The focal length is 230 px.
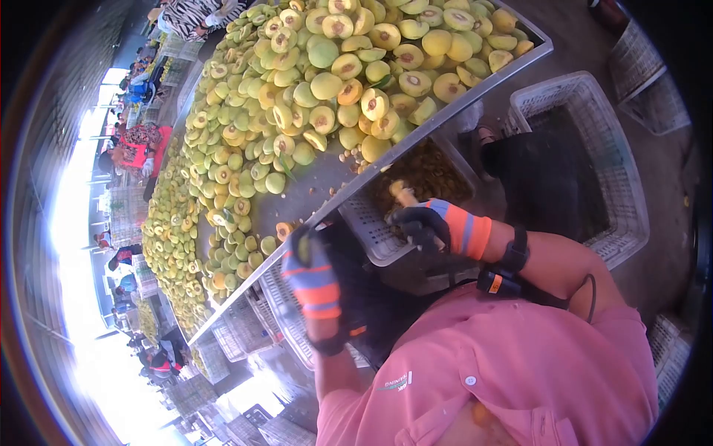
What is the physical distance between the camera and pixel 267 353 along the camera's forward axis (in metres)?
1.437

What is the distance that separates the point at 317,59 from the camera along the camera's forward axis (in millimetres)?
315

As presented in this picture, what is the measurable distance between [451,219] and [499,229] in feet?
0.239

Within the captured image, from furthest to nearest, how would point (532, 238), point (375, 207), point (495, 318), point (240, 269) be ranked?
point (375, 207) → point (240, 269) → point (532, 238) → point (495, 318)

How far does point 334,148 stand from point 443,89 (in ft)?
0.903

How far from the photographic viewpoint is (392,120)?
0.372 meters

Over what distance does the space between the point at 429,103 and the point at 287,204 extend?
0.426 m

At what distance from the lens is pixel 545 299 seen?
27.5 centimetres

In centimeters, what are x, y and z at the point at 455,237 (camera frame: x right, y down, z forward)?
(13.4, 0.2, 30.8)

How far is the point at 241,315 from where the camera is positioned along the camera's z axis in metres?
1.194

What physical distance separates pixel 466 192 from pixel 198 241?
3.935ft

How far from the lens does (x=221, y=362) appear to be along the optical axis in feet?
6.372

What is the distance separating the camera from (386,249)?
723mm

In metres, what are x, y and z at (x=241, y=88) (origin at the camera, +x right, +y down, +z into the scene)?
(-0.319, -0.393, 0.451)

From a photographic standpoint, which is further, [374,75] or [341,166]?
[341,166]

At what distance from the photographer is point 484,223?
0.287 metres

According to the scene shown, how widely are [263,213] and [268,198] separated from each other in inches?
2.00

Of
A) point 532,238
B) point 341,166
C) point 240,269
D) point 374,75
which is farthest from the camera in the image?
point 240,269

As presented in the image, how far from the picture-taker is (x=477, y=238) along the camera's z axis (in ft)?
0.961

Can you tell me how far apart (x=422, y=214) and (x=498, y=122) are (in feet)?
2.181

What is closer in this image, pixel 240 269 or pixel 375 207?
pixel 240 269

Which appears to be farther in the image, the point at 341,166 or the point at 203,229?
the point at 203,229

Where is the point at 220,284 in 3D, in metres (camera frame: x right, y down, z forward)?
(-0.517, 0.176, 0.708)
